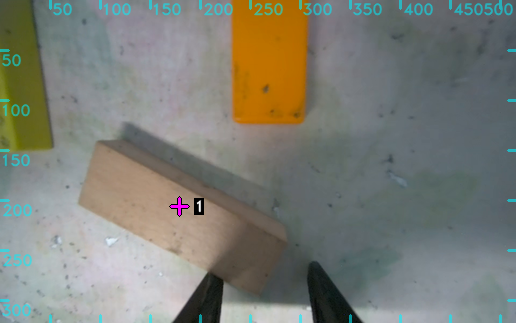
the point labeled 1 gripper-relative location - left 1.4in, up 1.5in, back 0.0in
